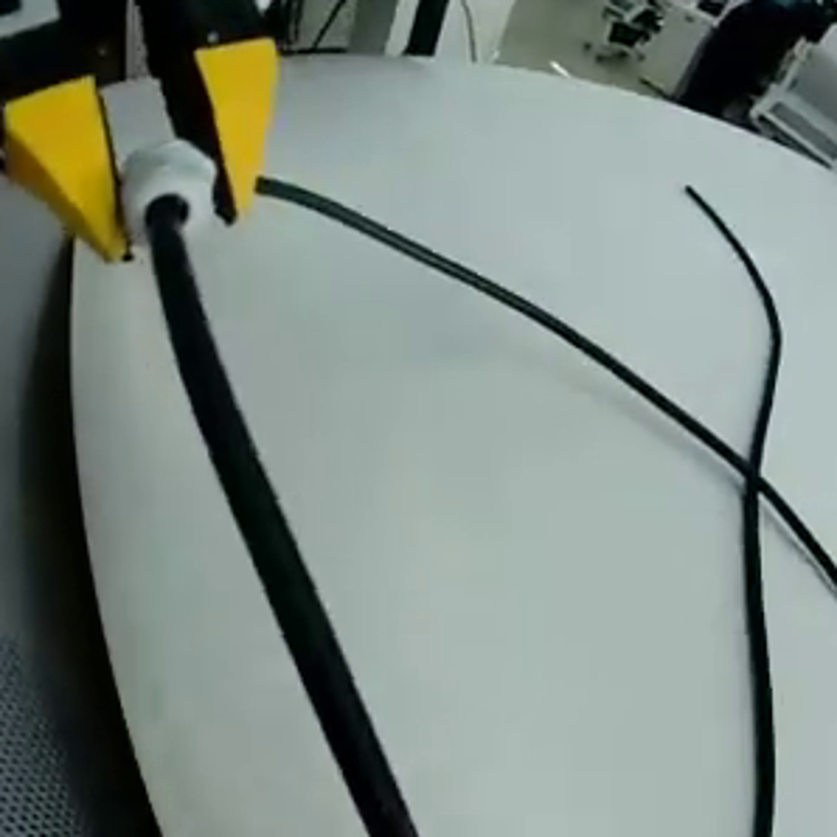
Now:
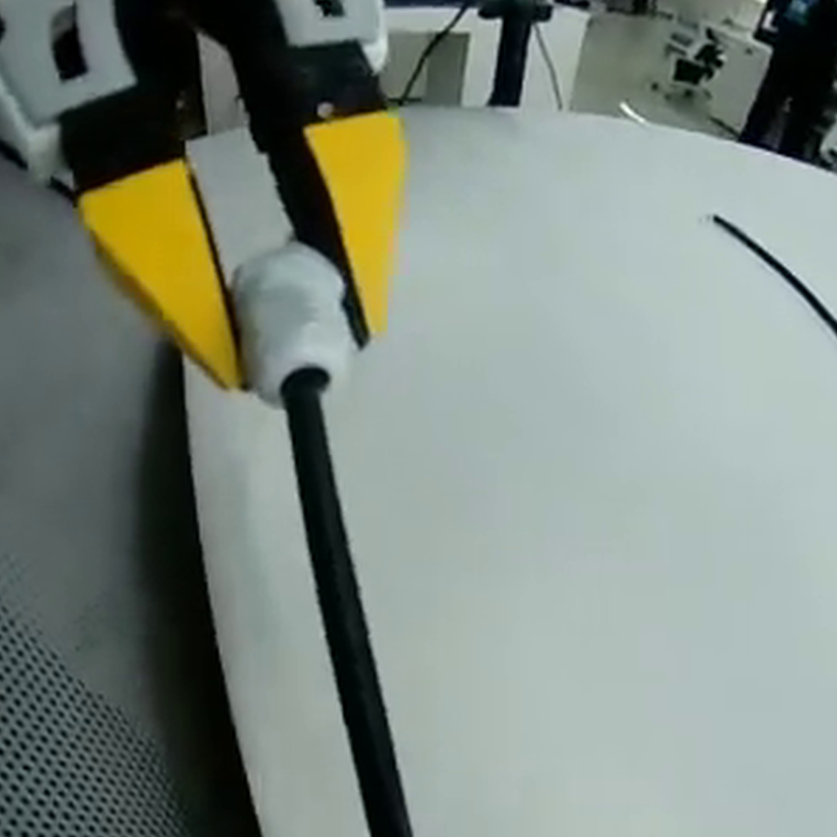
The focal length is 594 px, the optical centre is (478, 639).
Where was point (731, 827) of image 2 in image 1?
[603, 738]
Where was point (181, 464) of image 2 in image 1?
[70, 391]
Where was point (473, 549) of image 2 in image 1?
[341, 460]
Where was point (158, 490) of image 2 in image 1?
[47, 415]
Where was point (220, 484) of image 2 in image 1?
[104, 406]
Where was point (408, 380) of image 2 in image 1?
[292, 305]
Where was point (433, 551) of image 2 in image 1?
[302, 463]
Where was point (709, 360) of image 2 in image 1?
[599, 293]
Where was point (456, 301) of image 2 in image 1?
[348, 234]
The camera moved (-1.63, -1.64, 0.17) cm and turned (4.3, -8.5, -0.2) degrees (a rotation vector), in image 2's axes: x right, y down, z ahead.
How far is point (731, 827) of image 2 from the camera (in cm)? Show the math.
Match in image 1: (603, 738)
Lens distortion: too large to triangulate
Estimated depth ~ 18.2 cm
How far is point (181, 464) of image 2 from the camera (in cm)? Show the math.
Match in image 1: (70, 391)
Lens distortion: too large to triangulate
Estimated depth ~ 21.8 cm
